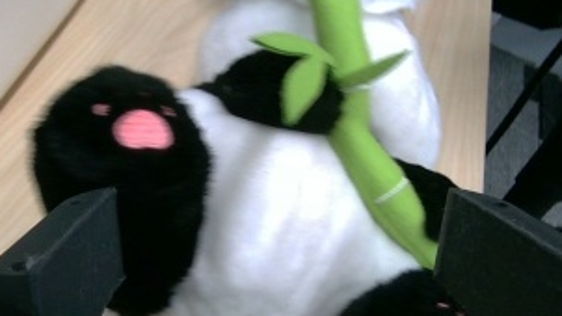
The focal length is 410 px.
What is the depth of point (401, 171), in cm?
14.8
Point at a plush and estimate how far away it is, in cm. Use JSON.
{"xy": [280, 305], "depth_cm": 13.0}
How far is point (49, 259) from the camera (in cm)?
6.5
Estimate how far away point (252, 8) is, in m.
0.182
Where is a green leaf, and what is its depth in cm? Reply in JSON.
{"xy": [302, 84], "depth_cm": 14.2}
